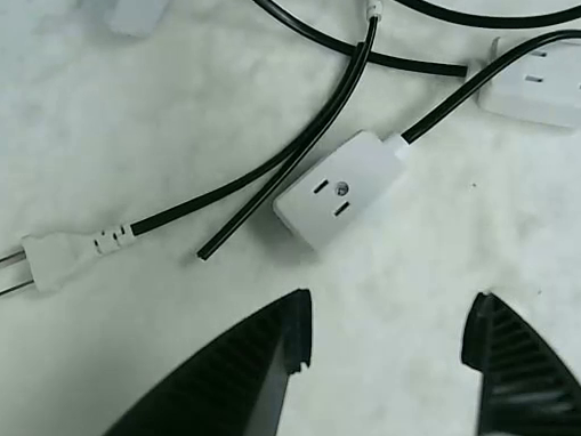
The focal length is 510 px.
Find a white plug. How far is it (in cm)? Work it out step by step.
Position in the image: (556, 86)
Edges: (538, 122), (552, 45)
Size in pixels = sqrt((552 - 538)^2 + (122 - 45)^2) = 78 px
True size ≈ 3.1 cm
Depth = focal length * true size / size in pixels = 510 * 3.1 / 78 = 20.3 cm
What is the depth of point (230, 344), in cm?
11.0
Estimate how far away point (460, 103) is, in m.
0.215
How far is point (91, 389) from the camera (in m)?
0.195
